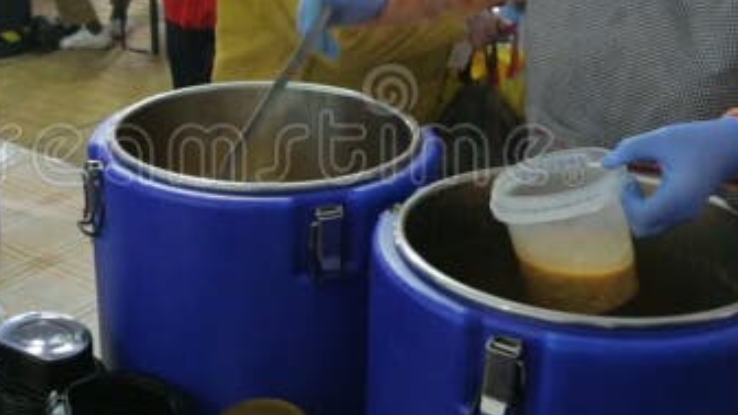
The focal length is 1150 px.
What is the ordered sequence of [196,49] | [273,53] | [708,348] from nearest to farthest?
[708,348], [273,53], [196,49]

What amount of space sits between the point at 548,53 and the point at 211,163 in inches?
16.7

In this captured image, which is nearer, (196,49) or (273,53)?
(273,53)

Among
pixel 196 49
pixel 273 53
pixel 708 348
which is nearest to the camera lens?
pixel 708 348

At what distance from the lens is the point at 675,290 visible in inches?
48.1

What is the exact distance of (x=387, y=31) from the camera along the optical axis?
1886 millimetres

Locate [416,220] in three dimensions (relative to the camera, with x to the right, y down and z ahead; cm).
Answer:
(4, 1, 106)

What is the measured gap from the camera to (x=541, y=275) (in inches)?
41.8

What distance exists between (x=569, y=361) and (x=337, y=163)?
64 cm

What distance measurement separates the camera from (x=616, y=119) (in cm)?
129

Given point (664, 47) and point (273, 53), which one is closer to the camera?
point (664, 47)

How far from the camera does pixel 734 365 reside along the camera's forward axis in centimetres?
87

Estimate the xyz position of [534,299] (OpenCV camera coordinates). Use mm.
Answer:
(151, 84, 1092)

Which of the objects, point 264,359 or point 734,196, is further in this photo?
point 734,196

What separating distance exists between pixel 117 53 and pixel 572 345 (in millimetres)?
4978

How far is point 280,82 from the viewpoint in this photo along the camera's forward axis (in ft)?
4.06

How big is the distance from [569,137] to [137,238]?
53 cm

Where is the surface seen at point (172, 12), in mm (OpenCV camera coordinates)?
(-567, -564, 3253)

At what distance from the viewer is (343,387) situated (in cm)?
116

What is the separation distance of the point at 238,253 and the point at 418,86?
1012 millimetres

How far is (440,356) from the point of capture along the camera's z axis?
888mm

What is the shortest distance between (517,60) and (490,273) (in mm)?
1077

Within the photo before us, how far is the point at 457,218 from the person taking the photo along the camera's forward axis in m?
1.15
